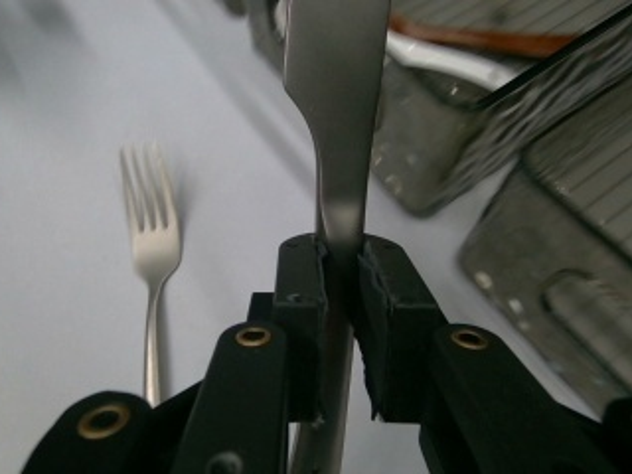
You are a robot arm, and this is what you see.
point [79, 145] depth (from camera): 227 mm.
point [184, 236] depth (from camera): 201 mm.
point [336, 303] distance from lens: 97 mm.
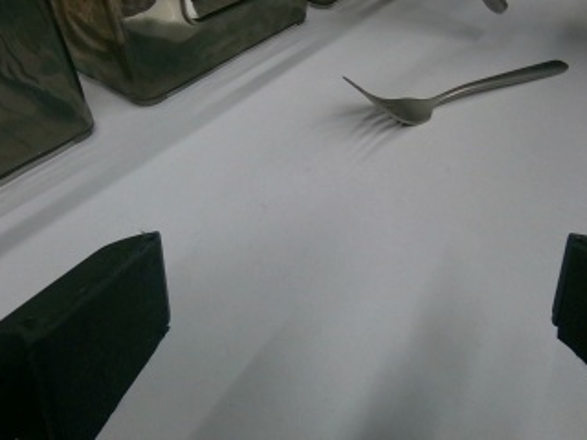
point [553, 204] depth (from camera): 182 mm.
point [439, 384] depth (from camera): 127 mm.
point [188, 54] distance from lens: 213 mm.
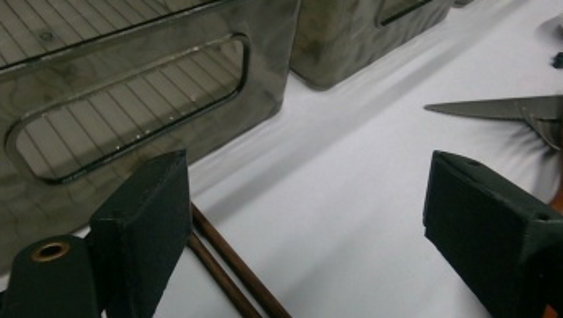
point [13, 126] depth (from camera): 92 mm.
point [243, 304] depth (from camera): 133 mm.
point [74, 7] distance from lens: 229 mm.
